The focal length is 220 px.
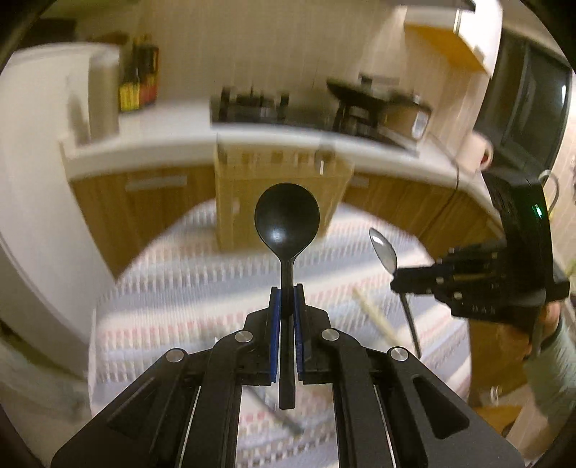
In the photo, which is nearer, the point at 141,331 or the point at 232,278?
the point at 141,331

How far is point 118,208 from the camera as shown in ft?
1.31

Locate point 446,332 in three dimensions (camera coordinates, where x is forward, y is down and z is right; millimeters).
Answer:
(294, 169, 284)

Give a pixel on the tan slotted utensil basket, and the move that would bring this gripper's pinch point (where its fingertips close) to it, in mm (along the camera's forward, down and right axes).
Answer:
(271, 174), offset (116, -108, -18)

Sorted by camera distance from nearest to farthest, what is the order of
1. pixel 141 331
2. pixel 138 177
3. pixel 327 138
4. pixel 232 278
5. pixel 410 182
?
pixel 141 331 → pixel 232 278 → pixel 138 177 → pixel 327 138 → pixel 410 182

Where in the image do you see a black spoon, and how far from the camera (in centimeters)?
[287, 218], 12.7 centimeters

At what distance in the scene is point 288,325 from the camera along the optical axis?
11.3 cm

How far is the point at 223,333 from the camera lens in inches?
9.62

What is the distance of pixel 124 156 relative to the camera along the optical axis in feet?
1.05

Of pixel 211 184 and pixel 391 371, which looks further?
pixel 211 184

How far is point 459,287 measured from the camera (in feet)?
0.44

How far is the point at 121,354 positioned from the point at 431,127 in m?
1.84

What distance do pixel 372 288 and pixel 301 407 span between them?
21.5 cm

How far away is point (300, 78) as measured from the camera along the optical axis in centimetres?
81.8

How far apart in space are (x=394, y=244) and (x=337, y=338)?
15.82 inches

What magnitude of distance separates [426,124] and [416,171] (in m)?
0.54

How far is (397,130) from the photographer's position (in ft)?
3.07

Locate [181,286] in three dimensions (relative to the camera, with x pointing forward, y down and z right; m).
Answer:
(0.277, 0.066, -0.147)

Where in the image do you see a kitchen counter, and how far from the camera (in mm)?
(151, 148), 336 mm

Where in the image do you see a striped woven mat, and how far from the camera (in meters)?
(201, 288), 0.281 meters

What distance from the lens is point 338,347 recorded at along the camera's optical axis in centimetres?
7.3
